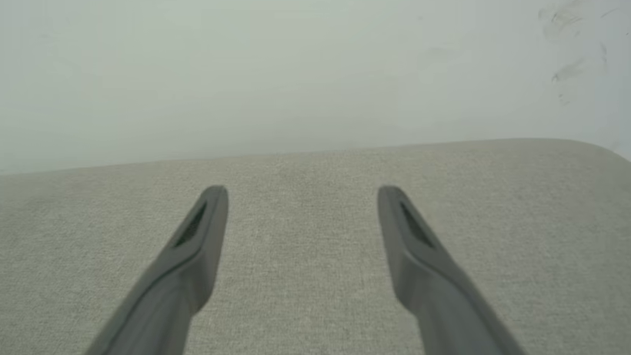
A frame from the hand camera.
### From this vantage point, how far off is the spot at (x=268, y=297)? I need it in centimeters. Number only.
28.5

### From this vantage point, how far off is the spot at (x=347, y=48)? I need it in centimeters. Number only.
61.2

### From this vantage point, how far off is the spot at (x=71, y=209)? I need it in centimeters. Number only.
41.3

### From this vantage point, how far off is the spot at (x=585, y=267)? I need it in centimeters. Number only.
29.5

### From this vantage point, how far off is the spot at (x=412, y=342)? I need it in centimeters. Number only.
24.9

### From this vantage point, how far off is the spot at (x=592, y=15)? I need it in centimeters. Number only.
57.2

